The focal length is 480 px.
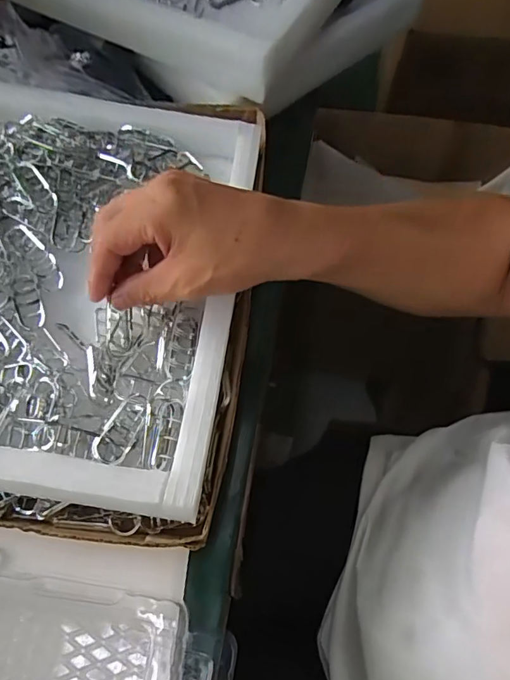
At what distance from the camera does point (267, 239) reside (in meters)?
0.303

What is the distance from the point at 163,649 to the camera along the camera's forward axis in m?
0.238

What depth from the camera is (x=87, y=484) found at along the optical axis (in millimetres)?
279

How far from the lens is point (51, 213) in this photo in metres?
0.400

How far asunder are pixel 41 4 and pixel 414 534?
0.626 metres

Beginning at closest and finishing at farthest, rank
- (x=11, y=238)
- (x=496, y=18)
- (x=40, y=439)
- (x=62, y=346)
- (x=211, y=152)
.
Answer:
(x=40, y=439)
(x=62, y=346)
(x=11, y=238)
(x=211, y=152)
(x=496, y=18)

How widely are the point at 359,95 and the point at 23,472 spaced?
1561mm

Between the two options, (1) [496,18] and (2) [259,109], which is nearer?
(2) [259,109]

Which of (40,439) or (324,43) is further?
(324,43)

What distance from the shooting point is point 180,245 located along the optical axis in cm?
30.0

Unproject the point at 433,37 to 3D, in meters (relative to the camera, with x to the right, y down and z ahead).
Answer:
(0.439, -0.746, 1.457)

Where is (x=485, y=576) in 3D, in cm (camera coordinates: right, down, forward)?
(14.3, 15.1, 29.6)

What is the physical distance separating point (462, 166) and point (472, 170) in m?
0.024

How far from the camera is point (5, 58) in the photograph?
49.3 cm

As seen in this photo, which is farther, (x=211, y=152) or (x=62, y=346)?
(x=211, y=152)

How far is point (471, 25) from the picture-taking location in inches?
57.48

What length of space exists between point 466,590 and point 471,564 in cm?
1.7

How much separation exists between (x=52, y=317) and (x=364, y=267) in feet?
0.763

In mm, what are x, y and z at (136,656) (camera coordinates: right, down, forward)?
(-70, 188, 249)

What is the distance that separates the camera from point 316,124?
3.563 feet

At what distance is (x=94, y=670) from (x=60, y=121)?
435 millimetres

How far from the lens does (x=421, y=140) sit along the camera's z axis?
1.121 meters

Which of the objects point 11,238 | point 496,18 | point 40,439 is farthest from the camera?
point 496,18
